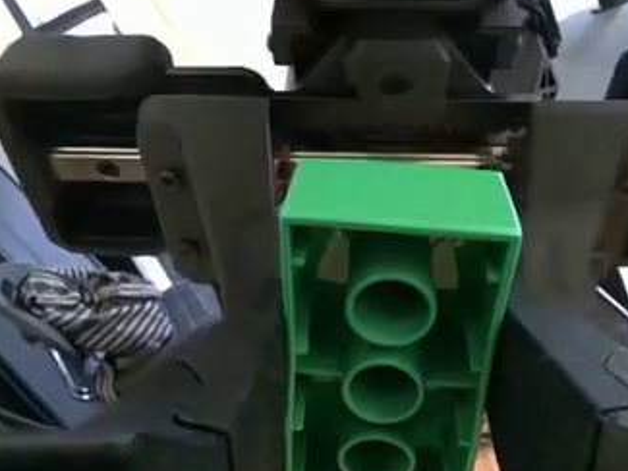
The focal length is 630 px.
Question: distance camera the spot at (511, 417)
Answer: Approximately 79 mm.

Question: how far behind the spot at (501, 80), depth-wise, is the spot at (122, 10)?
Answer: Approximately 2728 mm.

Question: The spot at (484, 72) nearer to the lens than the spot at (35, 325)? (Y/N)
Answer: Y.

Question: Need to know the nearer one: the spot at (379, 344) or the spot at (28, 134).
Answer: The spot at (379, 344).

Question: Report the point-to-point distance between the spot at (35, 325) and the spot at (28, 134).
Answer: Approximately 1485 mm.

